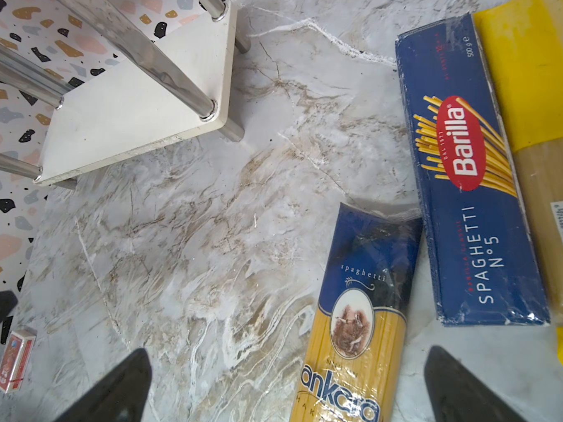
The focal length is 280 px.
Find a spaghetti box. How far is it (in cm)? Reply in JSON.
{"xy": [483, 264], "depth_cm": 20.8}
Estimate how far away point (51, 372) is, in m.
0.481
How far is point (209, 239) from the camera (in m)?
0.394
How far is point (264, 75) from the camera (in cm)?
43.2
